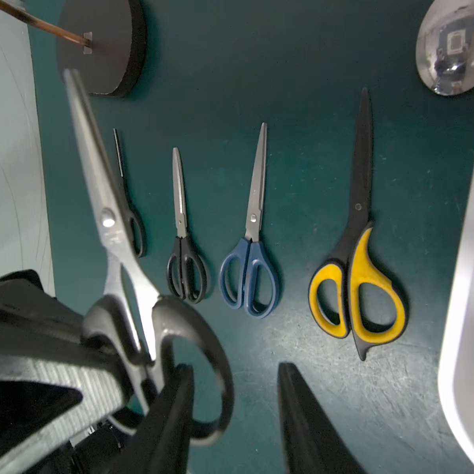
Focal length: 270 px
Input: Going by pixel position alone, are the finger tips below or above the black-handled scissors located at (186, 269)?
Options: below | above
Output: below
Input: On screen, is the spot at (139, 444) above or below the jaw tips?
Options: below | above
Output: below
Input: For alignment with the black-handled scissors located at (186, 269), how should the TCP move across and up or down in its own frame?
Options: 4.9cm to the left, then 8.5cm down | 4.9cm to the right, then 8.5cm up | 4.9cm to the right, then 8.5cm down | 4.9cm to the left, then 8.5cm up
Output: 4.9cm to the left, then 8.5cm down
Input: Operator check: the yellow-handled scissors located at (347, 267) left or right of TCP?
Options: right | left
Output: right
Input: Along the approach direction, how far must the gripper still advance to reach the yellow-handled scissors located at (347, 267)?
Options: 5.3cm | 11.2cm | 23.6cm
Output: 11.2cm
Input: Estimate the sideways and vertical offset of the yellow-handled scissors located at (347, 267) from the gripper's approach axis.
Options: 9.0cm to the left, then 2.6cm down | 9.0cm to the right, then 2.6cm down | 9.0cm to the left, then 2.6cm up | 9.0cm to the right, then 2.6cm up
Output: 9.0cm to the right, then 2.6cm down
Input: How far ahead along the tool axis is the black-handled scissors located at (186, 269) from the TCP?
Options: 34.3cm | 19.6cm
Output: 19.6cm
